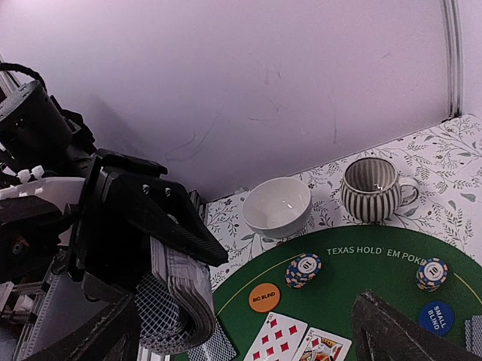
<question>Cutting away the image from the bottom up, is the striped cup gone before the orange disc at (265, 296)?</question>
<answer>no</answer>
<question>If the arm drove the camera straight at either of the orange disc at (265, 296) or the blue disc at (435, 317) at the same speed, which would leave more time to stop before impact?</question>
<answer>the orange disc</answer>
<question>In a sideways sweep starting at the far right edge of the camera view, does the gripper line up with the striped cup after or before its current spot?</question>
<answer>before</answer>
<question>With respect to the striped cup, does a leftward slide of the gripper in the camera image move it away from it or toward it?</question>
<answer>away from it</answer>
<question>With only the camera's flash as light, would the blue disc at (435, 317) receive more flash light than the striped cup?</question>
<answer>yes</answer>
